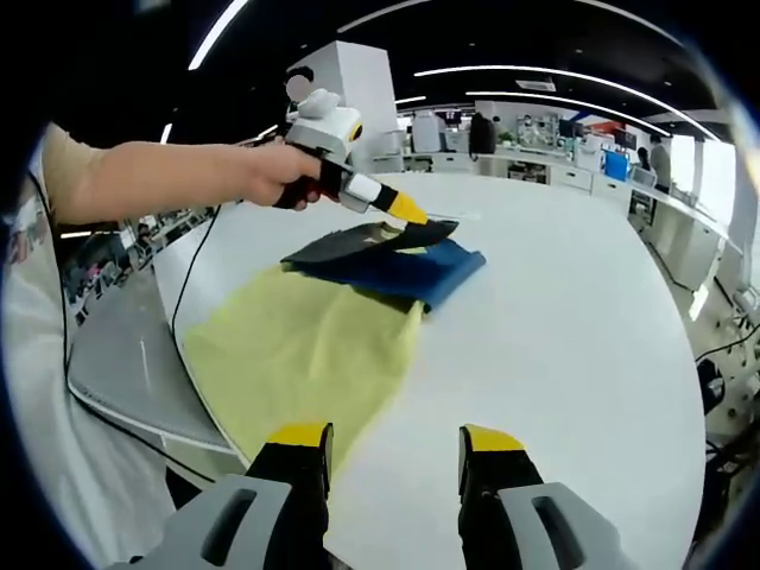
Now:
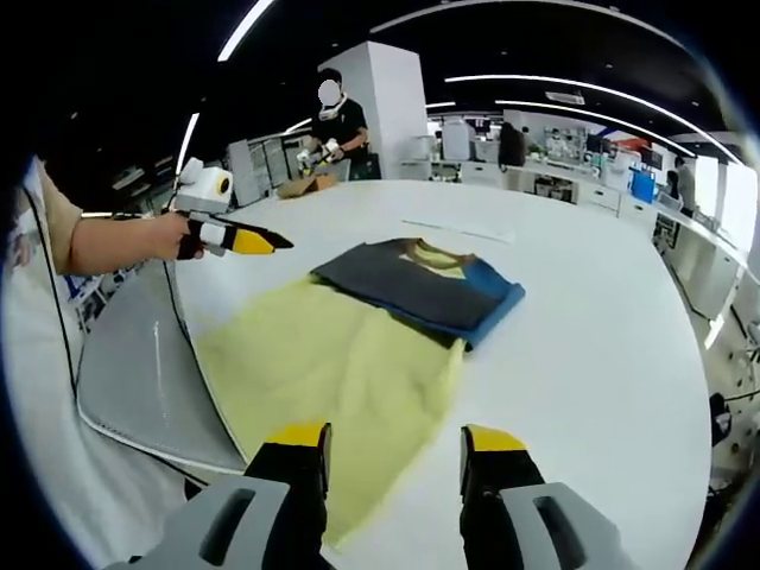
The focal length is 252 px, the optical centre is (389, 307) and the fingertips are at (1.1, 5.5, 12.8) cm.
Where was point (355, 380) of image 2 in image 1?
[321, 349]
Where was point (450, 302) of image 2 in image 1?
[410, 272]
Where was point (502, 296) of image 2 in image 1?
[461, 263]
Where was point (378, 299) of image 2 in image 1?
[343, 278]
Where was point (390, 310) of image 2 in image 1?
[353, 286]
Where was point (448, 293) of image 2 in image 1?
[407, 265]
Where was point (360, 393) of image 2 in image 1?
[325, 360]
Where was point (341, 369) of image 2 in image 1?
[309, 342]
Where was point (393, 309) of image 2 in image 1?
[357, 284]
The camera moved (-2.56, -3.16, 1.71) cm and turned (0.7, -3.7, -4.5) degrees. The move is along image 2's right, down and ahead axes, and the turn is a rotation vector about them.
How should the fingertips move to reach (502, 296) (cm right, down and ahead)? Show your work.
Same point in image 1: (461, 263)
Lens distortion: small
Without the rotation = (461, 263) rotated by (-0.7, 3.7, 4.5) degrees = (482, 272)
Parallax in y = 272 - 296 = -24 px
Pixels from centre = 272 - 307 = -35 px
Depth = (focal length · move down - pixels from centre · move ahead) / parallax = (252 · (-3.16) - (-35) · 1.71) / (-24) = (-796.32 - (-59.85)) / (-24) = -736.47 / (-24) = 30.7 cm
Right of the camera ≈ 14.9 cm
Down from the camera ≈ -1.4 cm
From the fingertips = (right, down, depth) - fingertips = (14.9, -1.4, 30.7) - (1.1, 5.5, 12.8) = (13.8, -6.9, 17.9) cm
Between the fingers? no
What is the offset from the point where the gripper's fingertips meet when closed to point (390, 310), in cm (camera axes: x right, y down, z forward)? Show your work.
Same point in image 1: (353, 286)
Lens distortion: small
Without the rotation = (353, 286) rotated by (-0.7, 3.7, 4.5) degrees = (371, 287)
Parallax in y = 287 - 310 = -23 px
Pixels from centre = 287 - 307 = -20 px
Depth = (focal length · move down - pixels from centre · move ahead) / parallax = (252 · (-3.16) - (-20) · 1.71) / (-23) = (-796.32 - (-34.2)) / (-23) = -762.12 / (-23) = 33.1 cm
Right of the camera = (x - centre x) · depth / focal length = (390 - 389) · 33.1 / 252 = 0.1 cm
Down from the camera = (y - centre y) · depth / focal length = (310 - 307) · 33.1 / 252 = 0.4 cm
From the fingertips = (right, down, depth) - fingertips = (0.1, 0.4, 33.1) - (1.1, 5.5, 12.8) = (-1.0, -5.1, 20.3) cm
Between the fingers? no
